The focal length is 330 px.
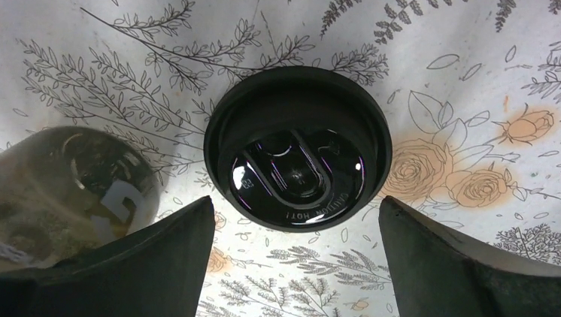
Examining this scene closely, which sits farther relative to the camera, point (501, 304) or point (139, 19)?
point (139, 19)

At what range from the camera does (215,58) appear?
136 millimetres

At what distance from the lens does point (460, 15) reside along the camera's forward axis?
118 millimetres

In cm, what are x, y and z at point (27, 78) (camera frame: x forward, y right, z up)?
(14.8, -11.1, 3.5)

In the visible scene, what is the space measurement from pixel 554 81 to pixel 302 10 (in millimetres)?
109

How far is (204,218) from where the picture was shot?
0.14 metres

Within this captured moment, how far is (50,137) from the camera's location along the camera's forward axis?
0.476 ft

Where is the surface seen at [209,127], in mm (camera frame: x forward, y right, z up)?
(148, -32, 14)

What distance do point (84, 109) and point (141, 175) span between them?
0.04 m

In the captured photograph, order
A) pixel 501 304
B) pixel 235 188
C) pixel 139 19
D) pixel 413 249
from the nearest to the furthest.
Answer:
pixel 501 304 → pixel 413 249 → pixel 139 19 → pixel 235 188

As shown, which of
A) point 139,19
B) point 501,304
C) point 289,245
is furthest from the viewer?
point 289,245

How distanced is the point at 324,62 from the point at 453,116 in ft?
0.21

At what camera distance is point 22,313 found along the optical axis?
0.05 meters

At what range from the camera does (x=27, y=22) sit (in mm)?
134

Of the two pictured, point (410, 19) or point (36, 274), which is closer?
point (36, 274)

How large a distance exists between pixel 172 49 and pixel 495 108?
0.14 m

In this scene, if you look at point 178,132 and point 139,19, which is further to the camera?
point 178,132

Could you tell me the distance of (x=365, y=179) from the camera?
0.464 feet

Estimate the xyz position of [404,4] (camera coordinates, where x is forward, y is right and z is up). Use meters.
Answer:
(0.118, 0.046, 0.057)

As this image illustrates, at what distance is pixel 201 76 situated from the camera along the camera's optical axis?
0.14 m

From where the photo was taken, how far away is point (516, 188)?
16.4 centimetres

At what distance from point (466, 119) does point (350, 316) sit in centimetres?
18.1
